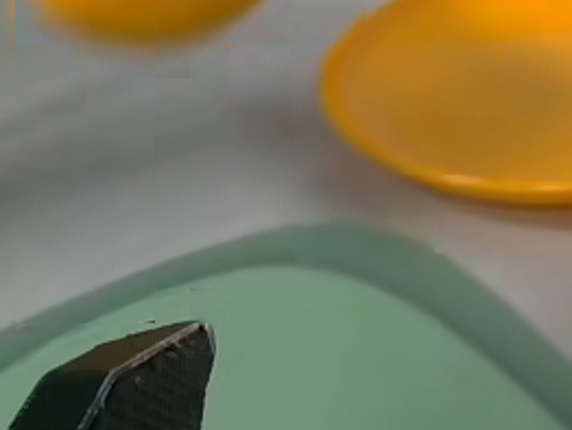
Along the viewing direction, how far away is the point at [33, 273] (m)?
~0.335 m

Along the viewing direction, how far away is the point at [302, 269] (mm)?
~293 mm

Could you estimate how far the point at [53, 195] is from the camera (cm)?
~37.8 cm

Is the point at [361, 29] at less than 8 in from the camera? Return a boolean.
False

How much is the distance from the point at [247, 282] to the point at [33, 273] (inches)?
~3.6 in

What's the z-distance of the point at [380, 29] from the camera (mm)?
~423 mm

